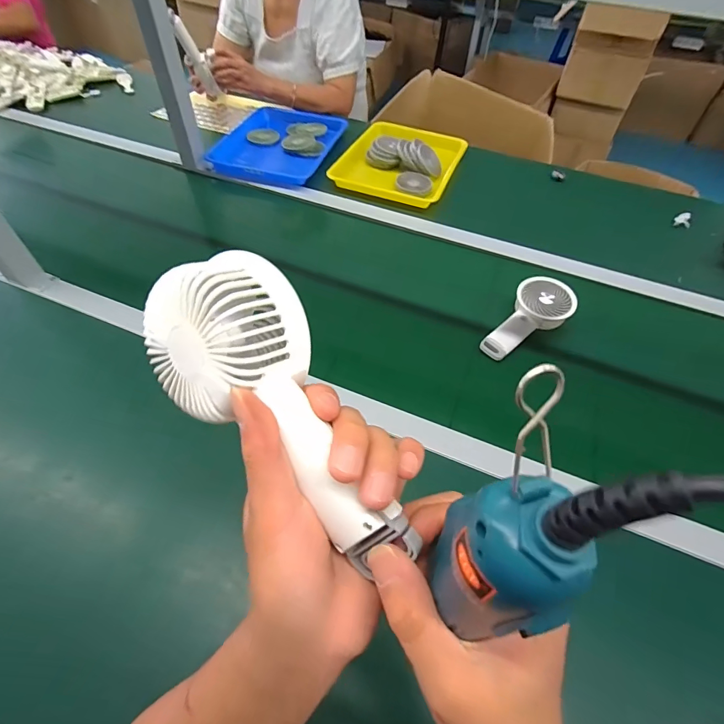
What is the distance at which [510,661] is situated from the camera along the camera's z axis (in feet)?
0.536

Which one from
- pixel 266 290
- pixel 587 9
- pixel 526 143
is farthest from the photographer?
pixel 587 9

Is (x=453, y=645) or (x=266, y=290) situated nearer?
(x=453, y=645)

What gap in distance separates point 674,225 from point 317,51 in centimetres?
98.0

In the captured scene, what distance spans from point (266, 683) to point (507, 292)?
0.679 m

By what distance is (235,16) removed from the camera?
3.799ft

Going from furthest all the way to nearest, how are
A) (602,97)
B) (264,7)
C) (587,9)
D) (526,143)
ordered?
(602,97)
(587,9)
(526,143)
(264,7)

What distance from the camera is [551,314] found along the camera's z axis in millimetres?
620

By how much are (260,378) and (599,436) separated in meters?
0.531

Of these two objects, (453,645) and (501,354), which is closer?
(453,645)

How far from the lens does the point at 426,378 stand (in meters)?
0.575

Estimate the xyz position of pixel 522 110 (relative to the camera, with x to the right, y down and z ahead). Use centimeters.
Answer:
(49.4, -77.4, 124.1)

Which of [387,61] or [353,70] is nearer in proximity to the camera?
[353,70]

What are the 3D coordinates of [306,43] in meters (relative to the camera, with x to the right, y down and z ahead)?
(-0.152, -0.870, 1.104)

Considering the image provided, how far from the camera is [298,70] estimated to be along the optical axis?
3.782 feet

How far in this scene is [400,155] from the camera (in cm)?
91.3

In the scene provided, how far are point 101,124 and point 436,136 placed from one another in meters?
0.981

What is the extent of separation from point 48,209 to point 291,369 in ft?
3.573

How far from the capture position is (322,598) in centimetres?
18.1

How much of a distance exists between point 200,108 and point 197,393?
3.879 feet

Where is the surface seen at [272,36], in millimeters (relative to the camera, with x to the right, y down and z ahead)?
(-256, -925, 1149)

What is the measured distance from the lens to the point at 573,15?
207.2 centimetres

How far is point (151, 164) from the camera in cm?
93.6
